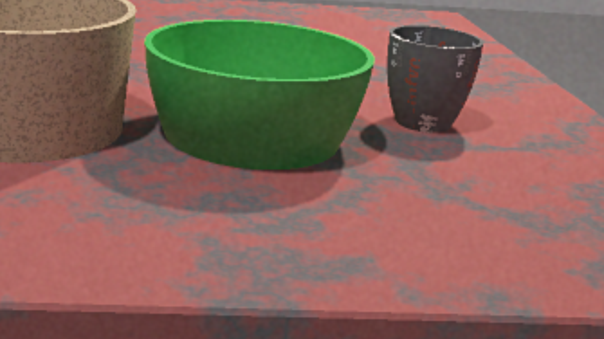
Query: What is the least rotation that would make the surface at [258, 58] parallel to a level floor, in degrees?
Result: 76
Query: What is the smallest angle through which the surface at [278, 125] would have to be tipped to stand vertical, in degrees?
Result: 15
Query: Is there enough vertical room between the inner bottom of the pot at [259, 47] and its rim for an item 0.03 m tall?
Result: Yes
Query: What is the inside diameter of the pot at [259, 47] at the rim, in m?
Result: 0.12
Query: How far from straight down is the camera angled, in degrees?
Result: 68
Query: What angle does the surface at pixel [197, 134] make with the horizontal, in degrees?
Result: 71
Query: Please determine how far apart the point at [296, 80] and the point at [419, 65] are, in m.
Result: 0.11
